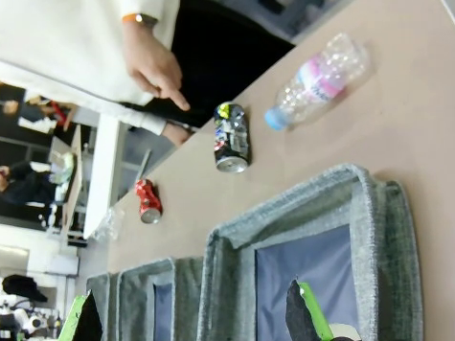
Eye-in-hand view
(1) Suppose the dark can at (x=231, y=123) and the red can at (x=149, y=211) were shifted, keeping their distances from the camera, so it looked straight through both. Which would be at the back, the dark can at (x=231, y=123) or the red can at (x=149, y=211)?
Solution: The red can.
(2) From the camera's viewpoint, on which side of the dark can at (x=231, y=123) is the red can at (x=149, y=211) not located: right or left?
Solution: Right.
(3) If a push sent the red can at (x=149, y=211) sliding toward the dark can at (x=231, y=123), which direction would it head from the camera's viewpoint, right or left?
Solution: Right.
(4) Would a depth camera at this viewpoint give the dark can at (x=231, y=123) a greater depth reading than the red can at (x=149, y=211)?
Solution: No.
